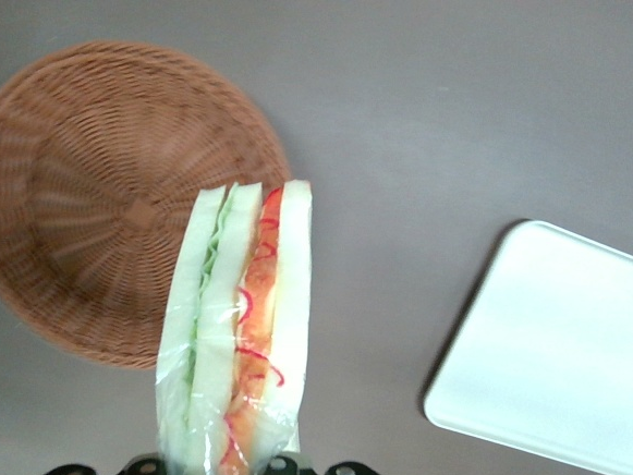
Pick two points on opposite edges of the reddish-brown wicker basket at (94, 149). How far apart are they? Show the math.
True size ≈ 27.7 cm
Edges: (15, 311), (195, 61)
Size in the image = √((195 - 15)² + (311 - 61)²) = 308 px
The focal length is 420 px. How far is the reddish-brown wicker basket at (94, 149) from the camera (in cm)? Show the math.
Distance = focal length × true size / size in the image = 420 × 27.7 / 308 = 37.8 cm
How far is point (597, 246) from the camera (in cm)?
46.8
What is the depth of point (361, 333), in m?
0.479
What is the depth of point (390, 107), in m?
0.418
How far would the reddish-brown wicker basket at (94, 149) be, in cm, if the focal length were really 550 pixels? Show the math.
Distance = focal length × true size / size in the image = 550 × 27.7 / 308 = 49.5 cm
